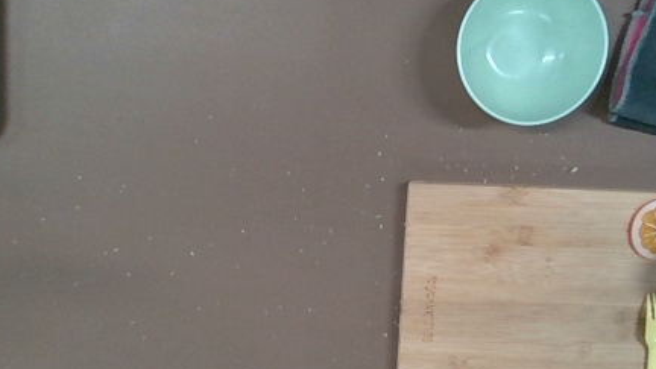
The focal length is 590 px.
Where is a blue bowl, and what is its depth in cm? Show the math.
Location: (530, 49)
Edge pixels: (457, 47), (608, 47)
Size in the image = 608 - 457 = 151 px
Physical size ≈ 11.7 cm
Distance from the camera = focal length × physical size / size in the image = 590 × 11.7 / 151 = 45.7 cm
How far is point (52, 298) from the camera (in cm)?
58.1
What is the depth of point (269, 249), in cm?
56.2
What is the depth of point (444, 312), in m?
0.558
